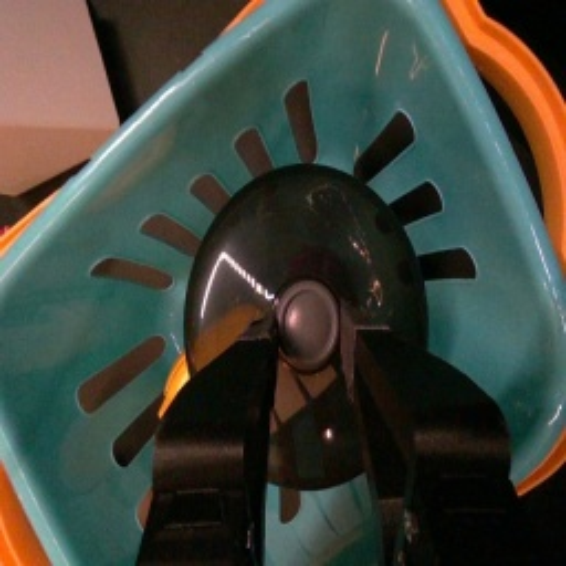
I'd like to know which is nearer the camera: the point at column 237, row 376 or the point at column 242, row 452.
Answer:
the point at column 242, row 452
I'd like to know which is nearer the camera: the point at column 233, row 286 or the point at column 197, row 507.
Answer:
the point at column 197, row 507
I'd like to know which is nearer the camera: the point at column 390, row 401 or the point at column 284, row 215.
Answer:
the point at column 390, row 401
How far back from the lens is the point at column 219, row 403? Report lengths in cm. No need to be exact.
Answer:
8 centimeters
Any idea how far the point at column 233, row 286 is from the point at column 219, row 403? Report lengths in cm. No need to be exact.
Answer:
8 centimeters
